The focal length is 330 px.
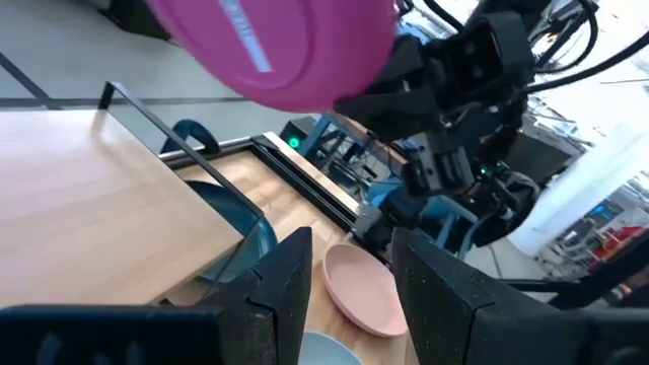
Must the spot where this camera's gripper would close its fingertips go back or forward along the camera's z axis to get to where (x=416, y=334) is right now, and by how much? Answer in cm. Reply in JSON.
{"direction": "back", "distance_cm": 2.4}

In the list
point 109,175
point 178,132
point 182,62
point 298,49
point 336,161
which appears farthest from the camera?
point 182,62

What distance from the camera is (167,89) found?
2943mm

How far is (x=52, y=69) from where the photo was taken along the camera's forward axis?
86.09 inches

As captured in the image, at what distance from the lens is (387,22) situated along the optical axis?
168mm

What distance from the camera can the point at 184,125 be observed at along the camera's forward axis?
653mm

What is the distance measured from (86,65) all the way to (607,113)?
555.9 cm

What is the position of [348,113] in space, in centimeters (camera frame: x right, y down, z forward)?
(1.5, -4.9, 22.3)

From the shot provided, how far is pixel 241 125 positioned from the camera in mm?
3267

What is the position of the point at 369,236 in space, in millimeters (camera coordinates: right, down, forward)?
(97, 115, 743)

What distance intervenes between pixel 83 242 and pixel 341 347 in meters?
0.34

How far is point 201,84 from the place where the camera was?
3.48 metres

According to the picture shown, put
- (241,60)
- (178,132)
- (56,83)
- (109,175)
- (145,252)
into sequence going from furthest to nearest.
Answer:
(56,83), (178,132), (109,175), (145,252), (241,60)

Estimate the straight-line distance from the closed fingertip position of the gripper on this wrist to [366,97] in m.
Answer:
0.14

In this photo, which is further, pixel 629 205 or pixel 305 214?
pixel 629 205

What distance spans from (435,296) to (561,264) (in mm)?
5357

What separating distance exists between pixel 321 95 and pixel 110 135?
0.23 metres

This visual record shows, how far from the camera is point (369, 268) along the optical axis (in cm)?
67.9

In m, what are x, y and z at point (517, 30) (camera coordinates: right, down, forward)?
(0.133, -0.108, 0.226)

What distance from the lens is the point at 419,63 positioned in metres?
0.25

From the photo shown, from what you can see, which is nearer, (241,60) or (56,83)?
(241,60)

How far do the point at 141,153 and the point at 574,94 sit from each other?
210.03 inches

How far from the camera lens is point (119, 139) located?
313mm

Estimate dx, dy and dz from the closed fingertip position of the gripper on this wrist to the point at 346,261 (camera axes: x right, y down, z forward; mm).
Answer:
(30, 133, 555)

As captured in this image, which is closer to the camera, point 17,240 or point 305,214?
point 17,240

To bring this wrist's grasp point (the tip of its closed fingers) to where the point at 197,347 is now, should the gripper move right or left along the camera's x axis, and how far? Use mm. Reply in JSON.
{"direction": "left", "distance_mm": 24}

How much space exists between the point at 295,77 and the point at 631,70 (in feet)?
17.83
